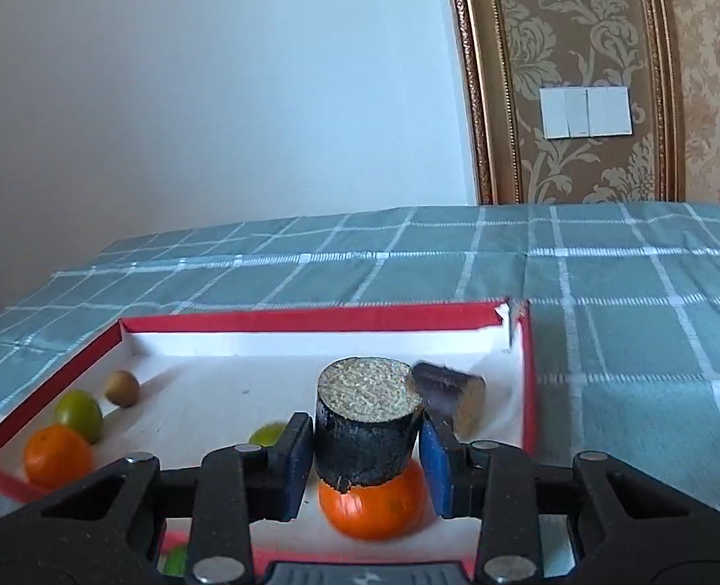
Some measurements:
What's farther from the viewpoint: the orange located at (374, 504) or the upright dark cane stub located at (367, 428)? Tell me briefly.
Looks like the orange.
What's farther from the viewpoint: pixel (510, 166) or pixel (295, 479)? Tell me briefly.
Looks like pixel (510, 166).
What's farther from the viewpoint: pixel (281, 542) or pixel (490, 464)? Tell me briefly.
Looks like pixel (281, 542).
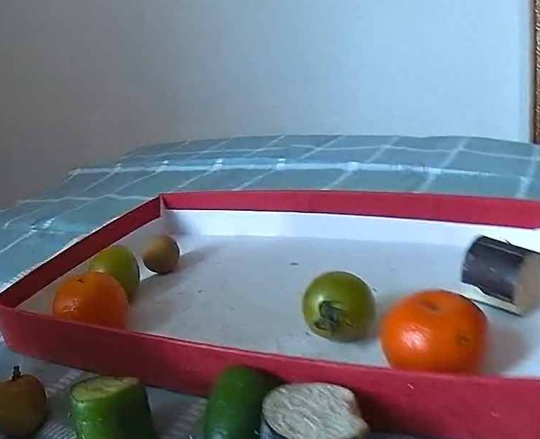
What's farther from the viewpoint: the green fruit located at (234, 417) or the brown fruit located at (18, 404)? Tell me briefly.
Looks like the brown fruit.
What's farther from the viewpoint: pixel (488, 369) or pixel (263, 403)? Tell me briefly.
Looks like pixel (488, 369).
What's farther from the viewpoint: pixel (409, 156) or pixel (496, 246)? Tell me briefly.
Looks like pixel (409, 156).
